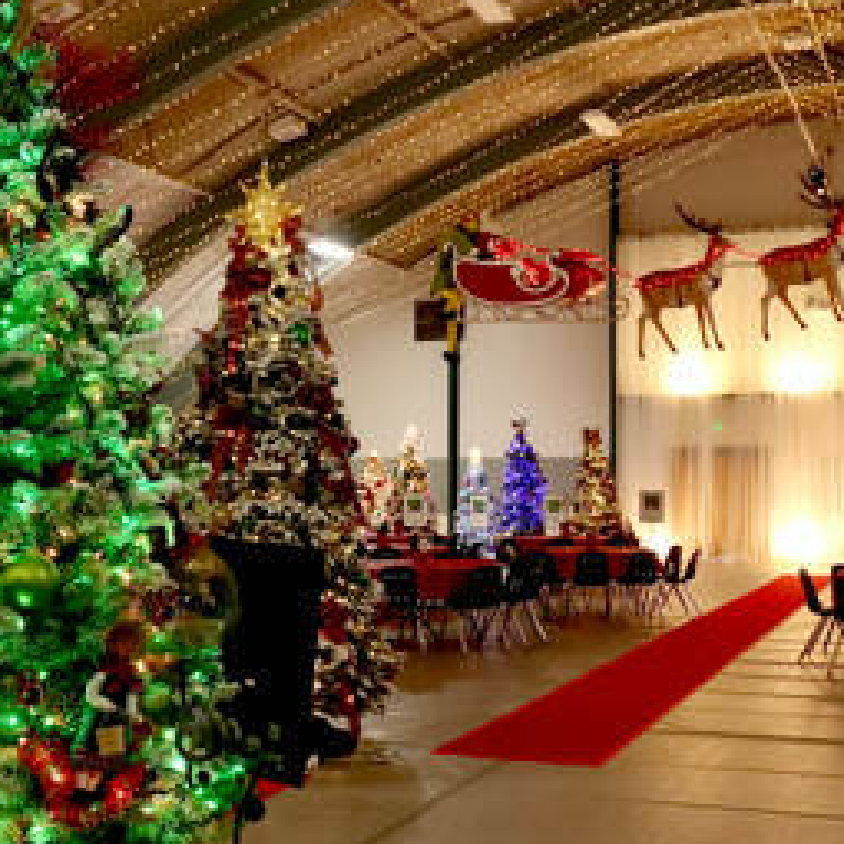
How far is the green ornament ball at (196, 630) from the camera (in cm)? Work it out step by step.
Edges: (172, 625), (225, 631)
Real size ≈ 13.4 cm
Size in the image = √((225 − 172)² + (631 − 625)²) = 53 px
Focal length ≈ 1130 px
Depth = focal length × real size / size in the image = 1130 × 13.4 / 53 = 285.7 cm
